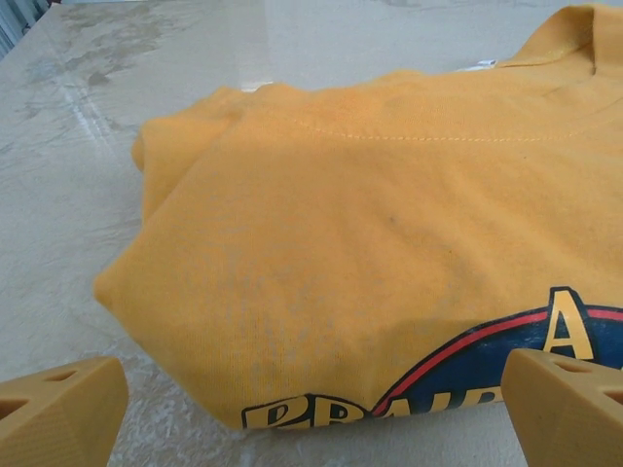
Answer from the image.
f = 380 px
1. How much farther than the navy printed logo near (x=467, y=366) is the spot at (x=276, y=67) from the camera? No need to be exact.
about 7 inches
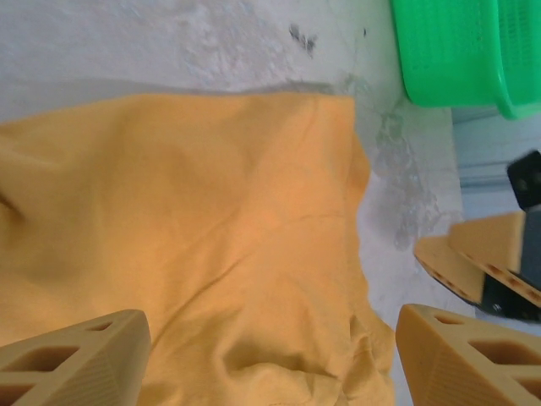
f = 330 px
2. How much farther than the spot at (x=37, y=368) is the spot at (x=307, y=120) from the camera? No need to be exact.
about 5 inches
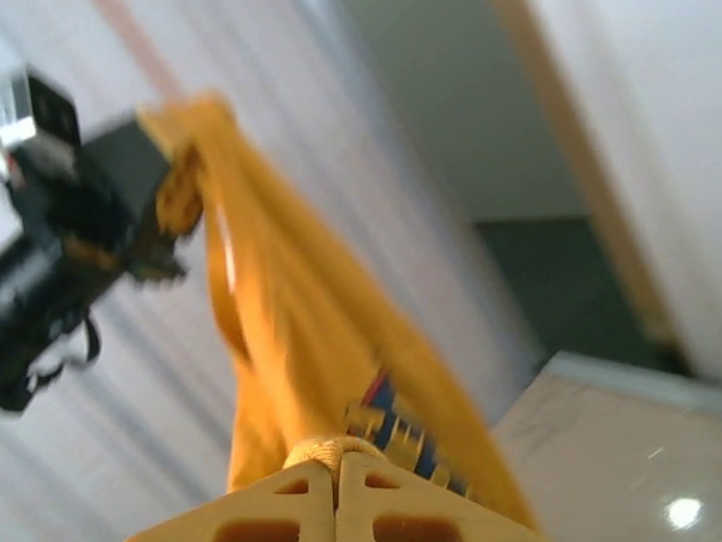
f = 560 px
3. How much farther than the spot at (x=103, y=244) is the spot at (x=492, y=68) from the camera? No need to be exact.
about 95 inches
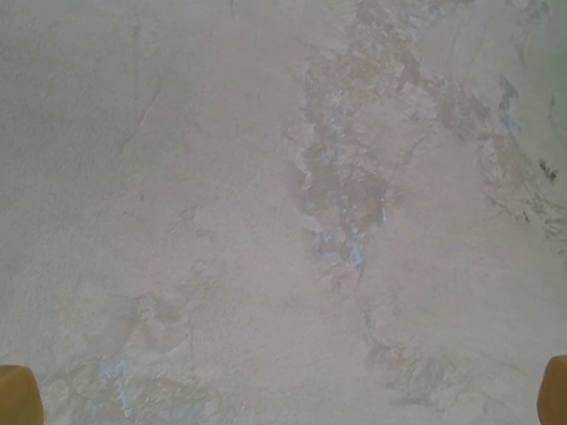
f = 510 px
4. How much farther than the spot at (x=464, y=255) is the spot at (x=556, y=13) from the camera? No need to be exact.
about 7 inches
